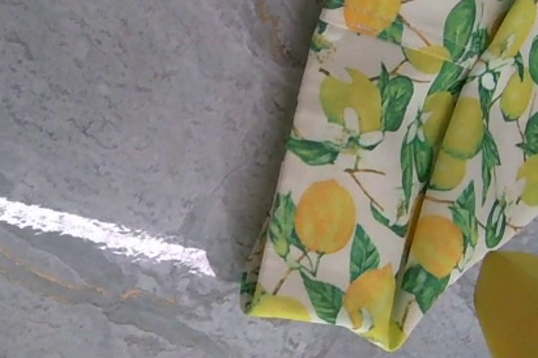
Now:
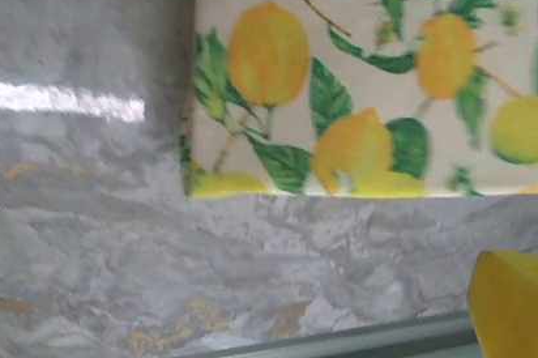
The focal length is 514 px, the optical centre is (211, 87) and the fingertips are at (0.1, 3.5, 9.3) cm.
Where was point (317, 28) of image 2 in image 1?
[363, 202]
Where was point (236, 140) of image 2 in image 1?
[292, 273]
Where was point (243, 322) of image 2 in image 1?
out of view
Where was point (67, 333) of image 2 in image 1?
out of view
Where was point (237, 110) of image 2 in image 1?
[296, 251]
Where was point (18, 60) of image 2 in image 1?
[156, 215]
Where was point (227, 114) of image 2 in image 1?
[289, 253]
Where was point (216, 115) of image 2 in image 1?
[280, 252]
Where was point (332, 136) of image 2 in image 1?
[361, 282]
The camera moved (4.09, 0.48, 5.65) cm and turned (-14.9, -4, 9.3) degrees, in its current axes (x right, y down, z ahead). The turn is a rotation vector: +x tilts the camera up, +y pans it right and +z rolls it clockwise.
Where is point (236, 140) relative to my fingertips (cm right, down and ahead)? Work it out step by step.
Match in image 1: (292, 273)
Lens distortion: small
Without the rotation = (292, 273) rotated by (14.9, 4, -9.3) degrees = (341, 117)
Disparity in x = 341 - 236 = 105 px
Pixels from centre = 341 - 211 = 130 px
Depth = (focal length × move right - pixels from centre × move ahead) / disparity = (514 × 4.09 - 130 × 5.65) / 105 = (2102.26 - 734.5) / 105 = 1367.76 / 105 = 13.0 cm
Right of the camera = (x - centre x) × depth / focal length = (236 - 211) × 13.0 / 514 = 0.6 cm
Down from the camera = (y - centre y) × depth / focal length = (140 - 87) × 13.0 / 514 = 1.3 cm
From the fingertips = (right, down, depth) - fingertips = (0.6, 1.3, 13.0) - (0.1, 3.5, 9.3) = (0.5, -2.2, 3.7) cm
Between the fingers? no
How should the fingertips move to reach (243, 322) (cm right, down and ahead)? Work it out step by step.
Match in image 1: out of view, so can't triangulate
Depth by eye ≈ 18.2 cm
Right of the camera = (x - centre x) × depth / focal length = (243 - 211) × 18.2 / 514 = 1.1 cm
Down from the camera = (y - centre y) × depth / focal length = (322 - 87) × 18.2 / 514 = 8.3 cm
From the fingertips = (right, down, depth) - fingertips = (1.1, 8.3, 18.2) - (0.1, 3.5, 9.3) = (1.0, 4.8, 8.9) cm
Between the fingers? no
